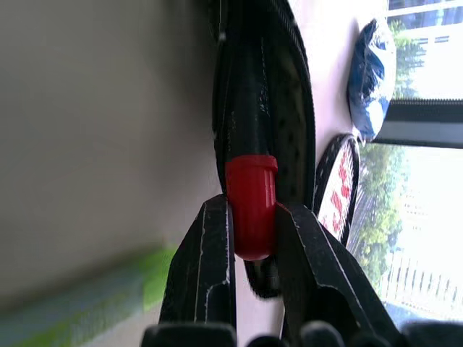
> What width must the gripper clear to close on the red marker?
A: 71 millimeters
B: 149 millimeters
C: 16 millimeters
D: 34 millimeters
C
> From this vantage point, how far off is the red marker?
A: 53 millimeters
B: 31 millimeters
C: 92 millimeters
C
